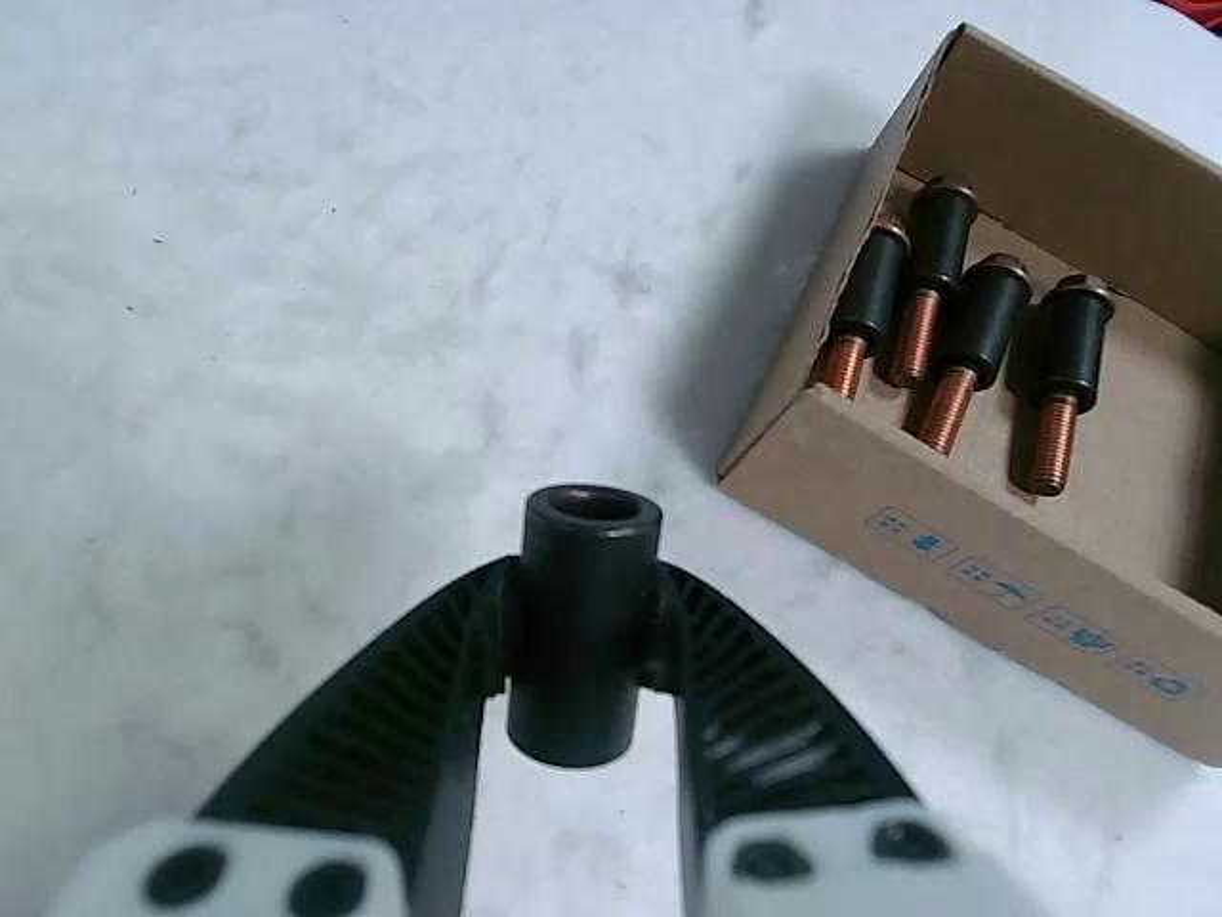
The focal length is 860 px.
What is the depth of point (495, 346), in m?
0.234
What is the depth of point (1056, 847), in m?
0.200
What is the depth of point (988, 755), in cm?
20.8
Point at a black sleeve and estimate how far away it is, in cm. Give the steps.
Position in the image: (577, 677)
Endpoints: (505, 626), (678, 626)
Size in pixels = 678 - 505 = 173 px
Real size ≈ 2.5 cm
Distance = focal length * real size / size in pixels = 860 * 2.5 / 173 = 12.4 cm
